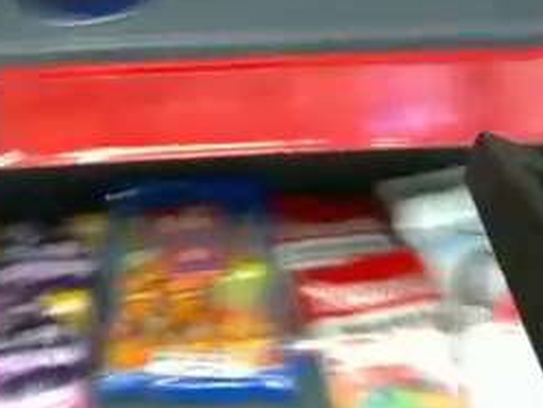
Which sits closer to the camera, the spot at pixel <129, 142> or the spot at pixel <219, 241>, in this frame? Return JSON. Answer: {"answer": "spot at pixel <129, 142>"}
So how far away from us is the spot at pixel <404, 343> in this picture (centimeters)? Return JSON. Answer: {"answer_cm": 65.9}
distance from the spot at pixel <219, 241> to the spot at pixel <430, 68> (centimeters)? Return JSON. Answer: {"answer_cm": 42.1}
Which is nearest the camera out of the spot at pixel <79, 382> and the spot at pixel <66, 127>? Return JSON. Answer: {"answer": "spot at pixel <66, 127>"}
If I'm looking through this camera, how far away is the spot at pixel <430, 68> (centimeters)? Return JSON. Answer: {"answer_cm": 30.2}
